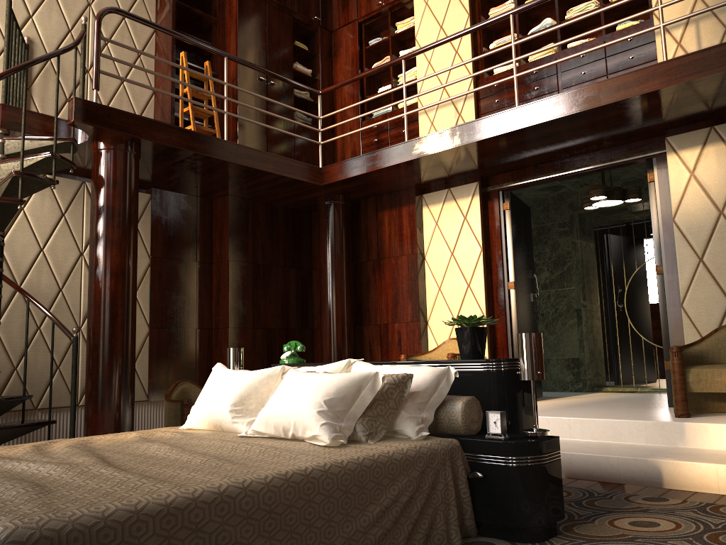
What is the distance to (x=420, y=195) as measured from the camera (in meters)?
5.75

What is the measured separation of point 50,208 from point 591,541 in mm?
4349

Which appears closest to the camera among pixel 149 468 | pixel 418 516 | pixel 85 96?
pixel 149 468

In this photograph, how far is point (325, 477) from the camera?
1826 mm

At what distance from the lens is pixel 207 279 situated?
5802 mm

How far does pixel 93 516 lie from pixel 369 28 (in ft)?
20.3

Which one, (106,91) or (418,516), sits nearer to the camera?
(418,516)

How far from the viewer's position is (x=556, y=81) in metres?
5.03

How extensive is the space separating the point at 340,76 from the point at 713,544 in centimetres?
559

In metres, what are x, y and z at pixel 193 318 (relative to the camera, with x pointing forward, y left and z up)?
(5.64, 1.52, -0.42)

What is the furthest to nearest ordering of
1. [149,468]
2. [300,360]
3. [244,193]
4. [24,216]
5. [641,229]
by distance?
[641,229] > [244,193] > [24,216] > [300,360] > [149,468]

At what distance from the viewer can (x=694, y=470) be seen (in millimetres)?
3025

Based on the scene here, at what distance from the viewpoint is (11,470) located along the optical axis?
187cm

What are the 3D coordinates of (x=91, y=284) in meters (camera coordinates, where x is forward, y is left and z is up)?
(4.17, 1.80, -0.08)

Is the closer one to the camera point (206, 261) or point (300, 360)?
point (300, 360)

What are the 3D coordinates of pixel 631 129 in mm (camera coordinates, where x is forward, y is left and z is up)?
(4382, -1870, 996)

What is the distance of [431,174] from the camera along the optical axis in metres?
5.34

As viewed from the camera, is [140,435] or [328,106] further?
[328,106]

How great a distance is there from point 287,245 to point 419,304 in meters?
1.54

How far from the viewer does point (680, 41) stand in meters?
4.38

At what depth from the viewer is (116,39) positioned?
538 centimetres

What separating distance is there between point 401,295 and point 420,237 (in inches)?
21.8

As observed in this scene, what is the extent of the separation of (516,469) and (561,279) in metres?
4.50
